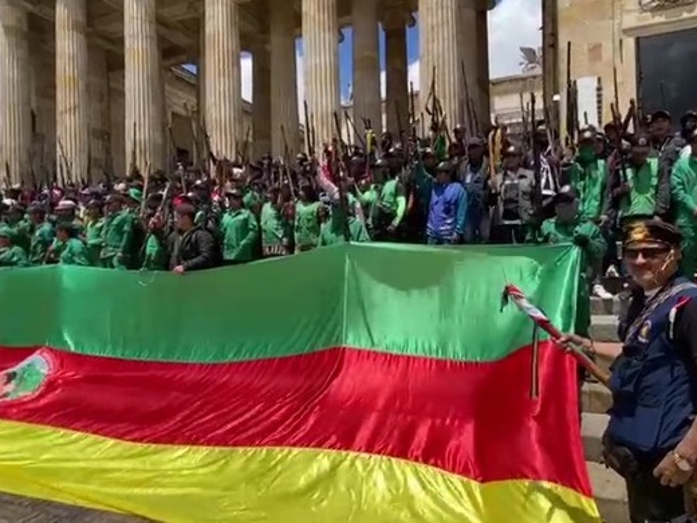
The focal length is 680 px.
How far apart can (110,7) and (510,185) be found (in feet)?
90.4

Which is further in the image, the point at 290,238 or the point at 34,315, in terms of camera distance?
the point at 290,238

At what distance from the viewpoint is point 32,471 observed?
490 cm

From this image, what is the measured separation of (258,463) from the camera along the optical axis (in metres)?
4.53

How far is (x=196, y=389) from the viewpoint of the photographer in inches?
226

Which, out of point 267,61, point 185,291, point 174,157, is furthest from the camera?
point 267,61

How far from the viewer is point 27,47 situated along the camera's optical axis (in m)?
28.6

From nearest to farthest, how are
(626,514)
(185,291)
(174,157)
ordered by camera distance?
(626,514), (185,291), (174,157)

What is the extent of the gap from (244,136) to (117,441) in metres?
18.8

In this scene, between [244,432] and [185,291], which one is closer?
[244,432]

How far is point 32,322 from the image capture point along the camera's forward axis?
744 centimetres

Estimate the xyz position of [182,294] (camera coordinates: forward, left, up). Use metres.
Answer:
(6.42, 1.54, -0.31)

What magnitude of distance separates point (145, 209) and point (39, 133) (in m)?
23.6

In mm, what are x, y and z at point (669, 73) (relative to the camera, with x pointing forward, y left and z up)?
(12825, -6258, 3674)

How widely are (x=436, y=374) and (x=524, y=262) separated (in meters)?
1.00

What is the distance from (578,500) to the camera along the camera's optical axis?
3.48 m

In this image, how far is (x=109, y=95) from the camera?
3350 cm

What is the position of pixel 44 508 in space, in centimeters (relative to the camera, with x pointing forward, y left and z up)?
(435, 189, -155)

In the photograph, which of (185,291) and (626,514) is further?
(185,291)

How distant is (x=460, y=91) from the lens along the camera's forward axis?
17679 millimetres

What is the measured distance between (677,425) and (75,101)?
84.9ft

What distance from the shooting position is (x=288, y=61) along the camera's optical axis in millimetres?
25624

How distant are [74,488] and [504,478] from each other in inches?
110
